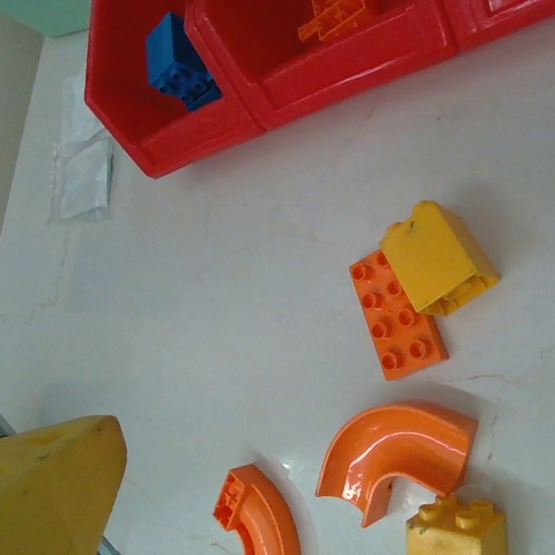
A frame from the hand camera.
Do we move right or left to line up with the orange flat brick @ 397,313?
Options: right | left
right
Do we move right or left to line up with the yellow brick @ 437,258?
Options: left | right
right
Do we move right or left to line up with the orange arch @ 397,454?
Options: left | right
right
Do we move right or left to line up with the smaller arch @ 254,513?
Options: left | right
left
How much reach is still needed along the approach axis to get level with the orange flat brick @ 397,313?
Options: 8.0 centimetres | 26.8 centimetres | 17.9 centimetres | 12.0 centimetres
12.0 centimetres
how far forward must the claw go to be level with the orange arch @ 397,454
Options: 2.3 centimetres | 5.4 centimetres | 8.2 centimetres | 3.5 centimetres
8.2 centimetres
